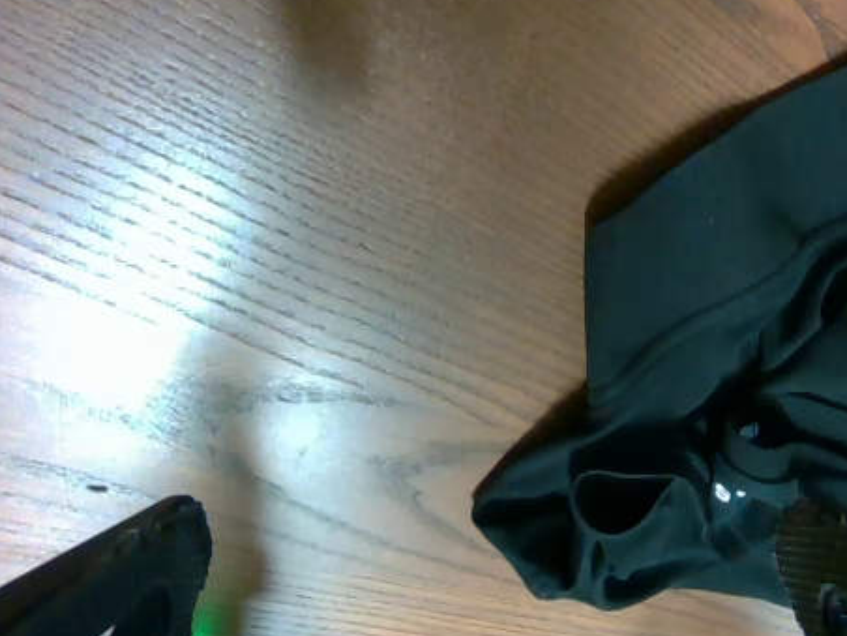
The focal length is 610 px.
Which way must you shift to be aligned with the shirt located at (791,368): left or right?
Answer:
right
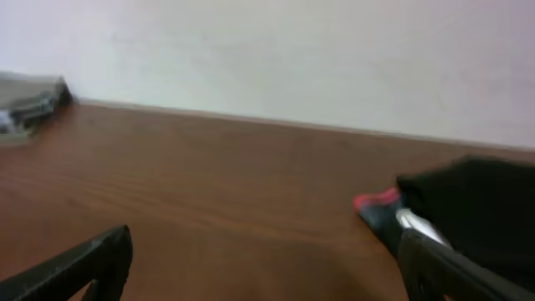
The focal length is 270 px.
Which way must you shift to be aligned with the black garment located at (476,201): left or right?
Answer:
right
